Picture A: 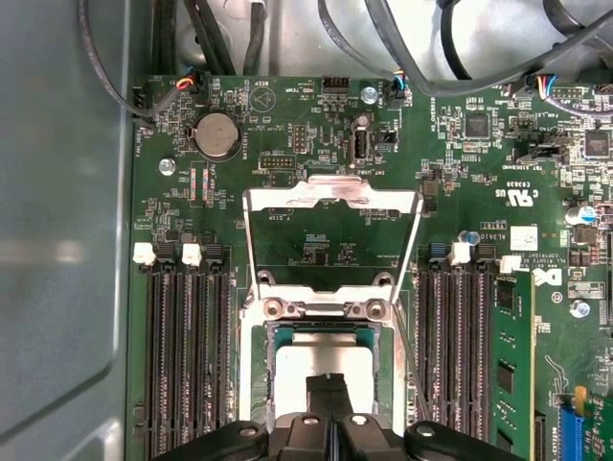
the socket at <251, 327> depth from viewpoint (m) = 0.174
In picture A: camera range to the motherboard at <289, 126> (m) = 0.179
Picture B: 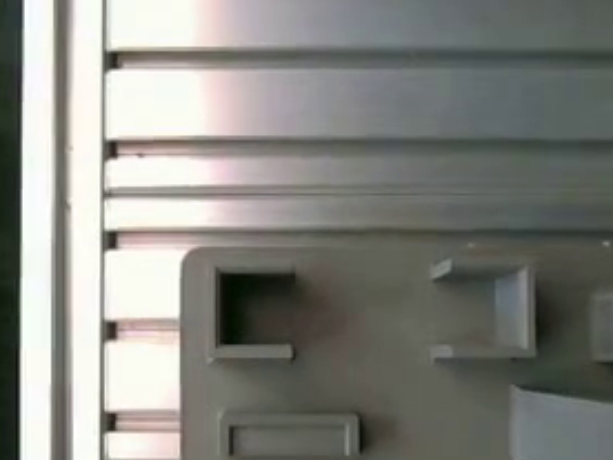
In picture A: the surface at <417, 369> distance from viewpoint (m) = 0.174
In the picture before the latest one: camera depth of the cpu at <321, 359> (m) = 0.167
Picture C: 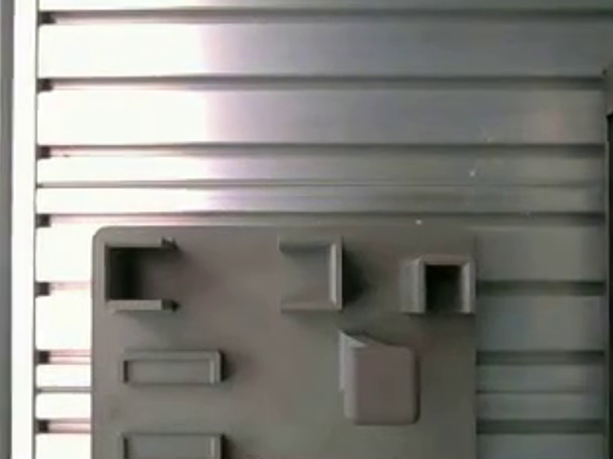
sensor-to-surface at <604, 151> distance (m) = 0.459
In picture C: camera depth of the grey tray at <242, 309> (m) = 0.440
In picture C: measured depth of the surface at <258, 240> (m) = 0.444
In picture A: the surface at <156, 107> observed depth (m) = 0.163
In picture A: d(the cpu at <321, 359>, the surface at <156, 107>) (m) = 0.130
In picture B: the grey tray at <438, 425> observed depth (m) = 0.373
